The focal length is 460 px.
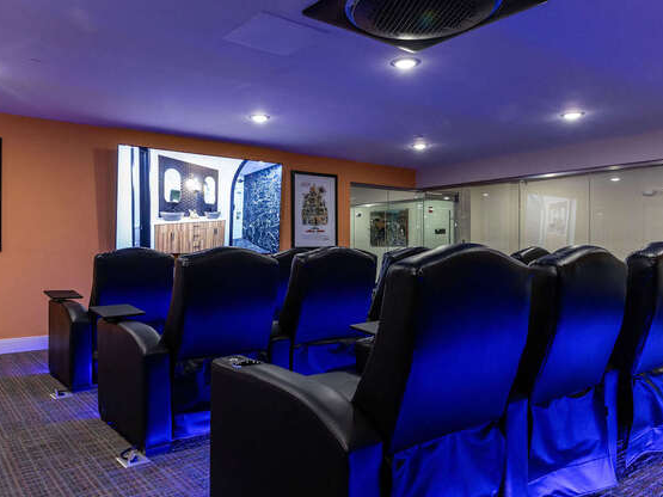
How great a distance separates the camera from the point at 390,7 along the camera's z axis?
195 centimetres

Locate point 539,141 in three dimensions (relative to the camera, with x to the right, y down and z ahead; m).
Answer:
(2.74, -1.41, 6.21)

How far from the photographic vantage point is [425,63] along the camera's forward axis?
3.48 metres

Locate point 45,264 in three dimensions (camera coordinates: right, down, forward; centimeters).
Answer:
(-309, 17, 491)

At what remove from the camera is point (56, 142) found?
496 cm

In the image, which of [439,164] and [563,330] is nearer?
[563,330]

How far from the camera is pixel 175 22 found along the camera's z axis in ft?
9.10

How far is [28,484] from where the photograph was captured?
1.92 meters

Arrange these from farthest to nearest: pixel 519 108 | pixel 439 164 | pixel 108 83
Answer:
pixel 439 164 > pixel 519 108 > pixel 108 83

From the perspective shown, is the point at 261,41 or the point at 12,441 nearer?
the point at 12,441

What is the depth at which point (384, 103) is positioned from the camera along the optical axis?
4474mm

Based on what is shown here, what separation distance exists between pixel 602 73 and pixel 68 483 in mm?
4412

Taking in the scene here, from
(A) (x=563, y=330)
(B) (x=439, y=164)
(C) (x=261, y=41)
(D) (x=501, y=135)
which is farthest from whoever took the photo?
(B) (x=439, y=164)

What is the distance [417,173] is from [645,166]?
3605mm

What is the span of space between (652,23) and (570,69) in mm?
782

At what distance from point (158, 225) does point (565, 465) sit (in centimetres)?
492

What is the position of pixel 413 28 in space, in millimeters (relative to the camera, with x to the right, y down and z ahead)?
(368, -989, 2092)

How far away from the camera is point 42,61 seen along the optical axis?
3.35 meters

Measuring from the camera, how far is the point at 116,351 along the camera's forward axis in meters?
2.25

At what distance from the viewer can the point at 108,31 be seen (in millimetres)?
2881

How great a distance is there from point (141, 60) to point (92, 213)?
97.4 inches

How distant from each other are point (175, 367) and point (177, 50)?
2.25m

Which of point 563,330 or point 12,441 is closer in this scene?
point 563,330
